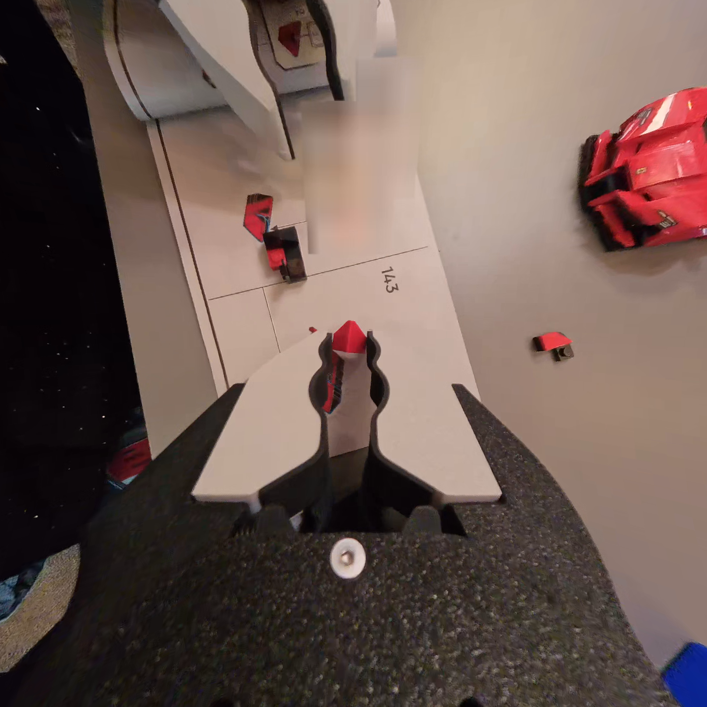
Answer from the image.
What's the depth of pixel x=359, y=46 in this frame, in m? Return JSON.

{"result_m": 0.11}

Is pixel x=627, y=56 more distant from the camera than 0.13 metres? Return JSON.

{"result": true}

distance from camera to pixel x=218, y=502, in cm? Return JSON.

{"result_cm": 6}

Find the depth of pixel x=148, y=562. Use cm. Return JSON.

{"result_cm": 5}

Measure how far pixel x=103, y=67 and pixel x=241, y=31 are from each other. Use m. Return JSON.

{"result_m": 0.11}

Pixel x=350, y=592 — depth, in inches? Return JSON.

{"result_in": 2}

